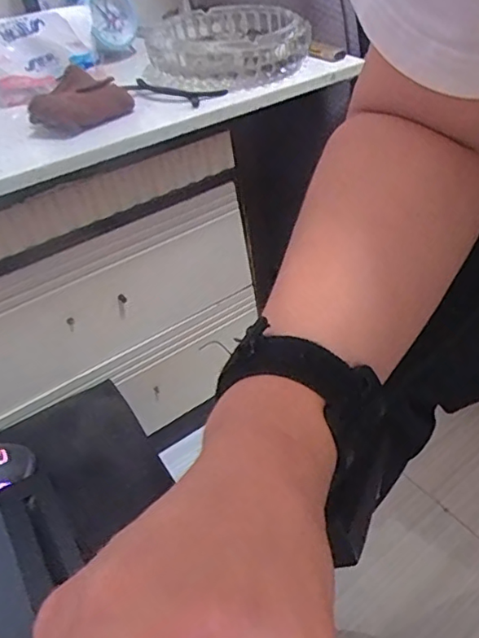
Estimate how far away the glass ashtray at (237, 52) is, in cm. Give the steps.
Edge pixels: (145, 47), (311, 42)
Physical span ≈ 20.0 cm
Apparent span = √((311 − 145)² + (47 − 42)²) = 166 px
Focal length ≈ 560 px
Depth = focal length × physical span ÷ apparent span = 560 × 20.0 ÷ 166 = 67.5 cm
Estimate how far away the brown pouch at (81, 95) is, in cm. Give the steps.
Edge pixels: (30, 122), (123, 88)
Physical span ≈ 9.9 cm
Apparent span = √((123 − 30)² + (122 − 88)²) = 99 px
Depth = focal length × physical span ÷ apparent span = 560 × 9.9 ÷ 99 = 56.0 cm
